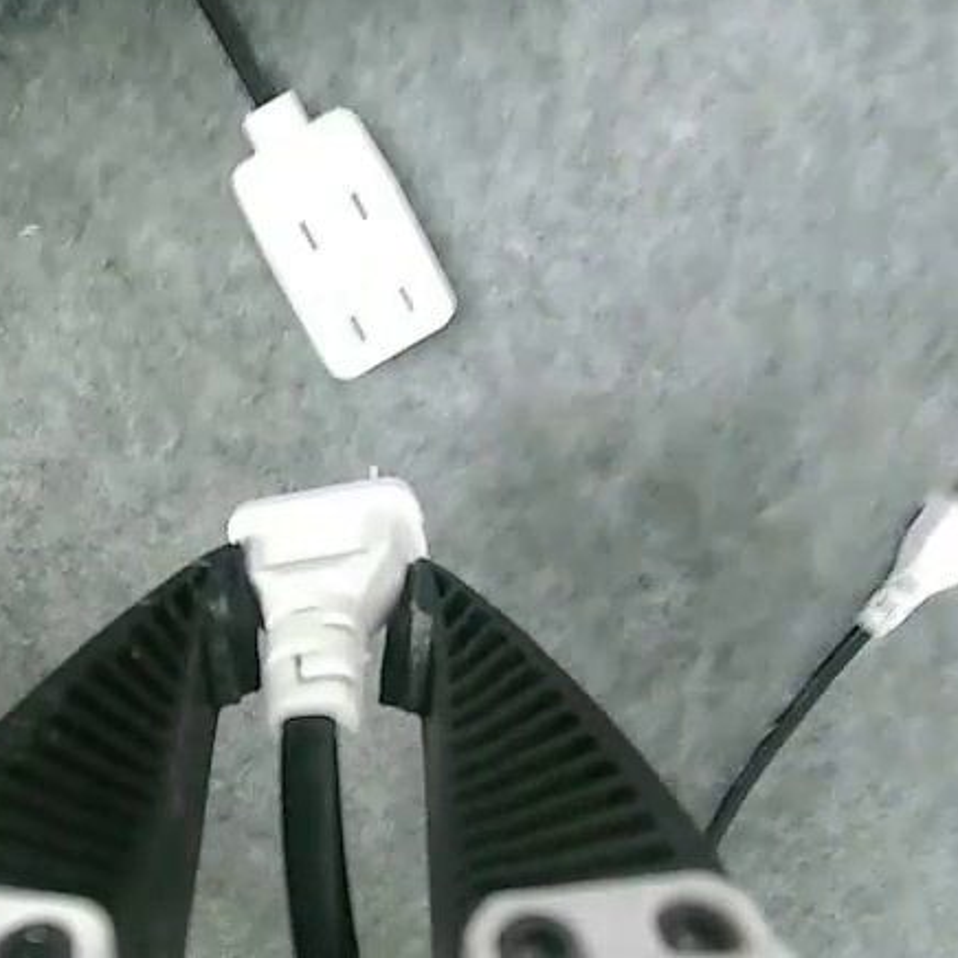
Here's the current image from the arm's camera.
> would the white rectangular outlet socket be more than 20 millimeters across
yep
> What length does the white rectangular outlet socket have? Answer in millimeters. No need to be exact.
62
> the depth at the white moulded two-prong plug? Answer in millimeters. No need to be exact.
131
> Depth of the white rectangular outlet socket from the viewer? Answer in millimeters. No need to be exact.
217
